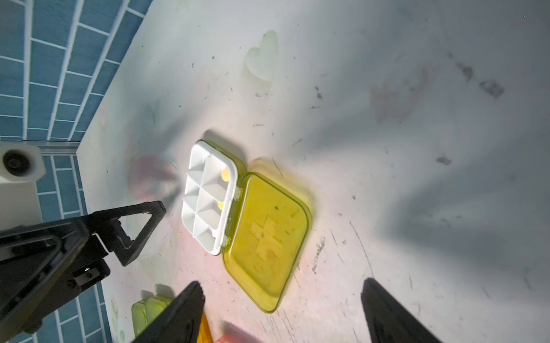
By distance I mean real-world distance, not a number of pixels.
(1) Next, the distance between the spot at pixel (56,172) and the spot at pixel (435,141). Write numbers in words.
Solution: Eighty-five centimetres
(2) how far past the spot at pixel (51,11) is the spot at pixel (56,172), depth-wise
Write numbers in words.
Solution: Thirty centimetres
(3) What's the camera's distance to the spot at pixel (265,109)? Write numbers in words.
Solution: Sixteen centimetres
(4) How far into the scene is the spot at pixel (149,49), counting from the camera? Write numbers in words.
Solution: Twenty-six centimetres
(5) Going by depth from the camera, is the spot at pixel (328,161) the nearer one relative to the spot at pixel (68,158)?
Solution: Yes
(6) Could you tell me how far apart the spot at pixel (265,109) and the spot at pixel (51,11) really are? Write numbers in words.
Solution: Thirty-five centimetres
